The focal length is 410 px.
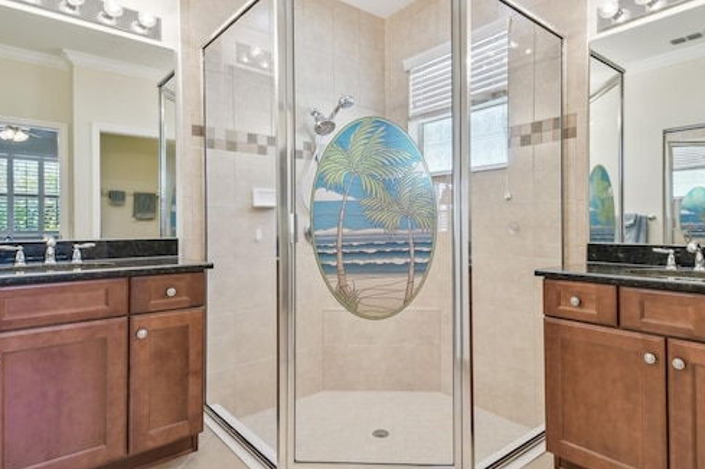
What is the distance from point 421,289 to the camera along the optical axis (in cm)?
181

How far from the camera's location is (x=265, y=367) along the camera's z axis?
2.12m

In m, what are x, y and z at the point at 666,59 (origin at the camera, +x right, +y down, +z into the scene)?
(1.39, -0.77, 1.71)

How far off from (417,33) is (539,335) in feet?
5.93

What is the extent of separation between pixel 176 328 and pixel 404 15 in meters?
1.98

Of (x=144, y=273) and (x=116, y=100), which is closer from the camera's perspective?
(x=144, y=273)

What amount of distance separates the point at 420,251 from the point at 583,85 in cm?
115

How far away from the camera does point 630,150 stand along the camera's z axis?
1811mm

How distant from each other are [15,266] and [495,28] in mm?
2371

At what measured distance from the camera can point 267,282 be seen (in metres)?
2.09

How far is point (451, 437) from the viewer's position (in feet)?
5.68

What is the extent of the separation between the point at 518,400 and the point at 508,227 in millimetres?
912

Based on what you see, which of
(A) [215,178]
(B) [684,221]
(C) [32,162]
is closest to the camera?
(B) [684,221]

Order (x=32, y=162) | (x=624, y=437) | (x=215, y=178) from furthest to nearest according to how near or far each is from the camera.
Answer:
(x=215, y=178)
(x=32, y=162)
(x=624, y=437)

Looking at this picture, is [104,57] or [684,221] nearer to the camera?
[684,221]

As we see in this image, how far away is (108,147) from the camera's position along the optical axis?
2.10 m

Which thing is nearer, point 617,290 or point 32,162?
point 617,290

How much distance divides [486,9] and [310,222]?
1243mm

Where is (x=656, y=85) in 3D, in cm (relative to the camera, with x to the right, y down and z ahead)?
(137, -67, 174)

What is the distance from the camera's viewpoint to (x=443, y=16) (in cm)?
199

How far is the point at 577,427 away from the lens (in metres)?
1.56

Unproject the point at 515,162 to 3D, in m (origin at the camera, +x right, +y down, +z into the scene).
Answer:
(0.86, -0.38, 2.11)

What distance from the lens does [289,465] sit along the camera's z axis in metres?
1.76
